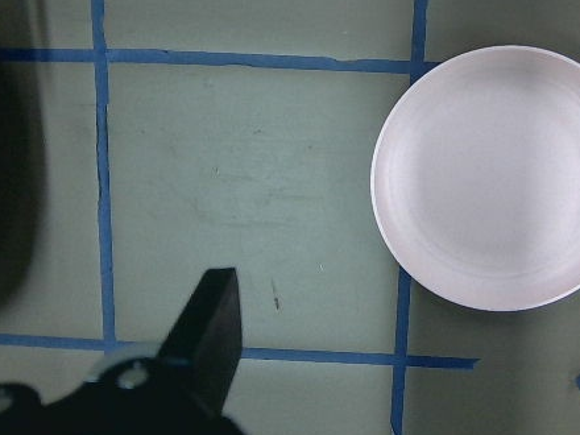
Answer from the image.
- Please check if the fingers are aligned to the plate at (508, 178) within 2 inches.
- no
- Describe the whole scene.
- The camera looks down at a greenish-grey surface divided into a grid by strips of blue tape. An empty, pale pinkish round dish sits on the right, cut off by the edge of the photo. Dark gripper parts show at the lower left, and a dark blurry shape is at the left edge.
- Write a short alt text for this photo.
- An overhead view of a pale pink dish on a grey-green surface marked with blue tape, with dark gripper parts at the lower left.
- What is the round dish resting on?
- It is resting on a greenish-grey surface, partly covering some of the blue tape lines.
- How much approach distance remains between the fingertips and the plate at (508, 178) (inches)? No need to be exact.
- It's 12 inches.
